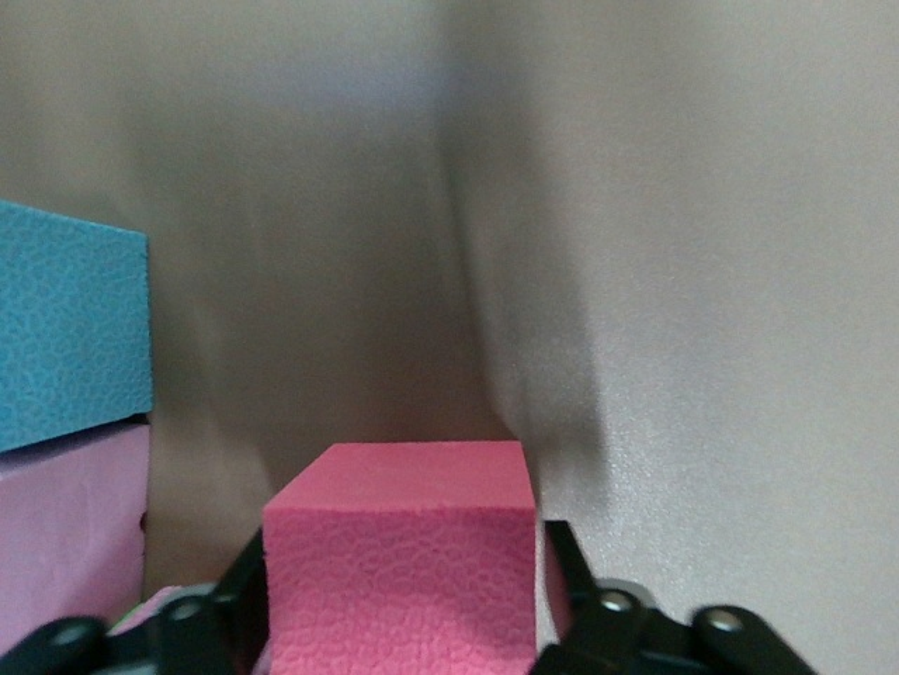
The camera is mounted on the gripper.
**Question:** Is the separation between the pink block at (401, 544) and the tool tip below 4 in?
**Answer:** Yes.

